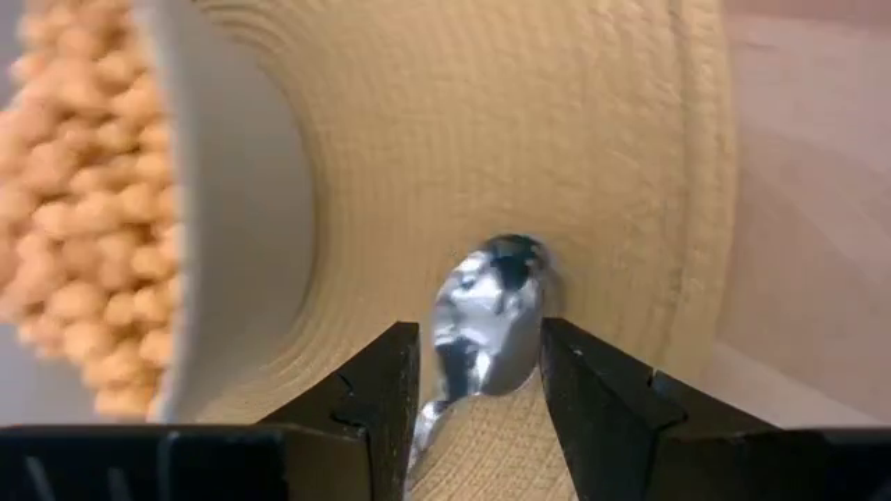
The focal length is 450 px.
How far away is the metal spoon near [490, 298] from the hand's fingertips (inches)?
0.3 in
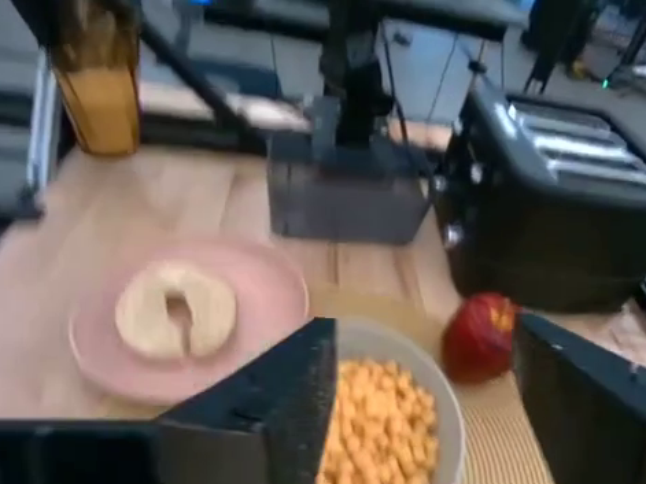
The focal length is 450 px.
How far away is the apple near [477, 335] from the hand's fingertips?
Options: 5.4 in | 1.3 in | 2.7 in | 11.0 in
11.0 in
